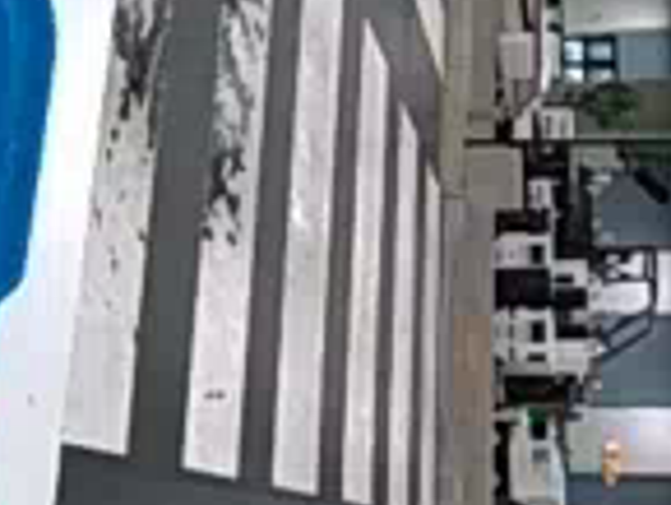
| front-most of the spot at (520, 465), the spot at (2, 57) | The spot at (2, 57) |
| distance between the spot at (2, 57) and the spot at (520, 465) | 6.7m |
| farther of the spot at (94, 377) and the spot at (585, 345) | The spot at (585, 345) |
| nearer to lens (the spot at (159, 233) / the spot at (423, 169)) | The spot at (159, 233) |
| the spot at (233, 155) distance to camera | 3.0m |
